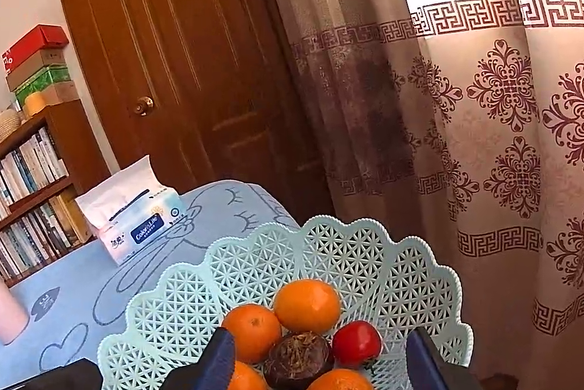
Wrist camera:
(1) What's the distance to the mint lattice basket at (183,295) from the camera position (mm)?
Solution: 248
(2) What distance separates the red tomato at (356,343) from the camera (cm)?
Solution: 19.4
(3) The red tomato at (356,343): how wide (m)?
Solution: 0.029
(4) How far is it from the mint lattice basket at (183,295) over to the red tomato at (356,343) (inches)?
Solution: 5.3
